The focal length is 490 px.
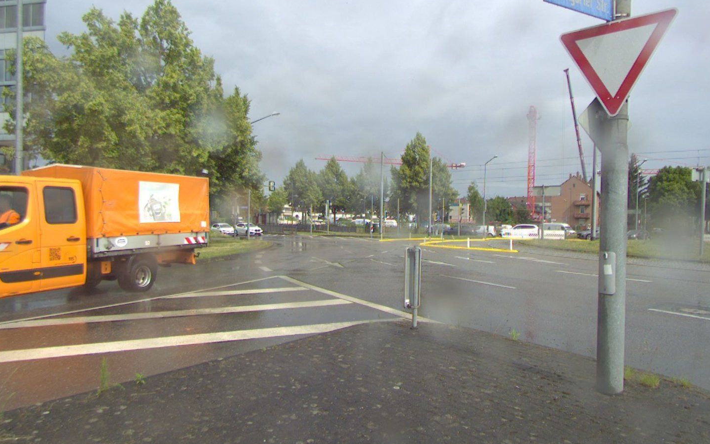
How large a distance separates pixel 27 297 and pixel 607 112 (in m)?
8.66

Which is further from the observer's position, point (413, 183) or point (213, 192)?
point (413, 183)

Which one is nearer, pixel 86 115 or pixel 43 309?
pixel 43 309

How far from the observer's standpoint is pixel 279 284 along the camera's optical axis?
37.0 ft

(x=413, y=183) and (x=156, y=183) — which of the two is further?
(x=413, y=183)

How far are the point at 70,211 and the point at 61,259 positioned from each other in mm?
847

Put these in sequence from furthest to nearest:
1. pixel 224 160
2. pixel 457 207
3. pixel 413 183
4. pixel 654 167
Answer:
1. pixel 413 183
2. pixel 457 207
3. pixel 224 160
4. pixel 654 167

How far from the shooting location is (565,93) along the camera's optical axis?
13.8 ft

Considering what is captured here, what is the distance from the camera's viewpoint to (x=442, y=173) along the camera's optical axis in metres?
72.9

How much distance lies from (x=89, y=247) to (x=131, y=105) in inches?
422

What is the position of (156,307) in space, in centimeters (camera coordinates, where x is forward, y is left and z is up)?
(1076, 447, -184)

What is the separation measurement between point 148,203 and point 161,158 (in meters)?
16.3

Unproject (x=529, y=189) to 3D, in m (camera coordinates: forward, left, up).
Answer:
(38.13, -13.27, 2.33)

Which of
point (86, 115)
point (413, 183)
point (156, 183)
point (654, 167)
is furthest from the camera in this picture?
point (413, 183)

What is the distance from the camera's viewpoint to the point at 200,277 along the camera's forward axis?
38.8ft

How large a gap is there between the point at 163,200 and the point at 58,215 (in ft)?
8.10

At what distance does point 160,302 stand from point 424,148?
220 feet

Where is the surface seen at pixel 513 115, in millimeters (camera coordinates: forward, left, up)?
(4432, -1401, 907)

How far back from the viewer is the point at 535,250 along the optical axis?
22.4 metres

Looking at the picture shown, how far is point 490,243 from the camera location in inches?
1012

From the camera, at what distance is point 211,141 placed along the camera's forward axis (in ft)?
84.7

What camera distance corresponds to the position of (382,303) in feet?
28.3

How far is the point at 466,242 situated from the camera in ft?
88.6
